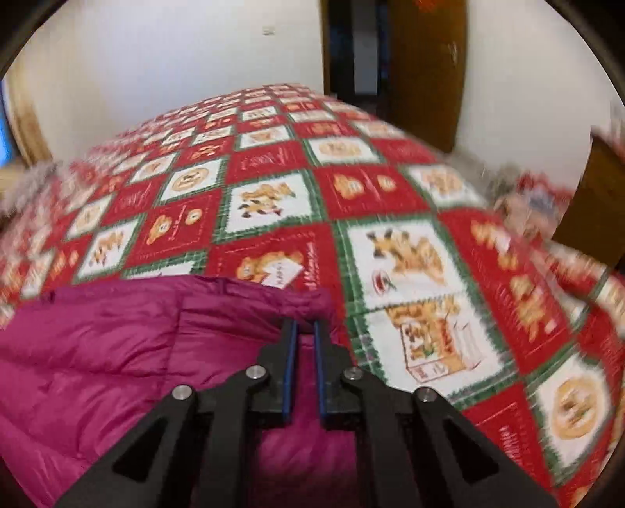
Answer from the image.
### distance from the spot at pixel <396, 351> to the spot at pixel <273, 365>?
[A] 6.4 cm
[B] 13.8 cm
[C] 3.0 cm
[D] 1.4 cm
A

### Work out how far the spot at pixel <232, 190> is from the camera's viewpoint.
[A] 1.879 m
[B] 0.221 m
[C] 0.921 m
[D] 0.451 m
B

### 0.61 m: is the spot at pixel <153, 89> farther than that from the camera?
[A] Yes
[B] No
A

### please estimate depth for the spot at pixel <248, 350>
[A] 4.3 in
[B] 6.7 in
A

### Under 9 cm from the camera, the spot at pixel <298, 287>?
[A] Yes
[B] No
B

